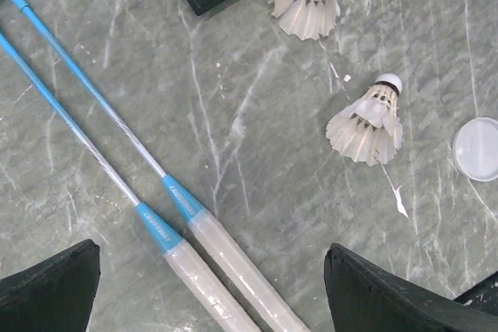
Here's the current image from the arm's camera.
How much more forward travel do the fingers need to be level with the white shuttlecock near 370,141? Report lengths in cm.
20.0 centimeters
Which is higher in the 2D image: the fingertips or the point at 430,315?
The fingertips
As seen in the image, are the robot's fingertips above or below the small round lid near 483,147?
Below
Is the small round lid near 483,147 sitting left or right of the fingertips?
Right
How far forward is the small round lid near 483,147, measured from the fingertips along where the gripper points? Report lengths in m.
0.221 meters
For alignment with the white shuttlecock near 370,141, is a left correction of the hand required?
No
